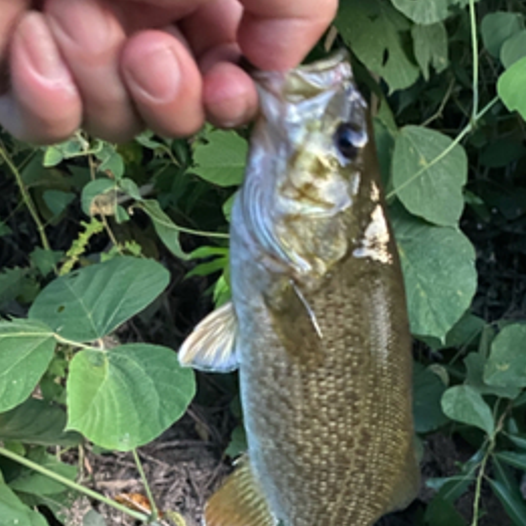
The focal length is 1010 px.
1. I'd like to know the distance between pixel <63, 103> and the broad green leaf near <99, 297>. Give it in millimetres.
96 millimetres
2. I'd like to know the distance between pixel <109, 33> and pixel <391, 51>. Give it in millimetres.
149 millimetres
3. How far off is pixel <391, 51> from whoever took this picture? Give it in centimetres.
39.9 centimetres
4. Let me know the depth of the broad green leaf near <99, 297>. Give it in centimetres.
37.4 centimetres
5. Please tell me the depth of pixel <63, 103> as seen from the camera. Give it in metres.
0.290 metres
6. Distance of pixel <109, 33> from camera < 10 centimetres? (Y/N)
N
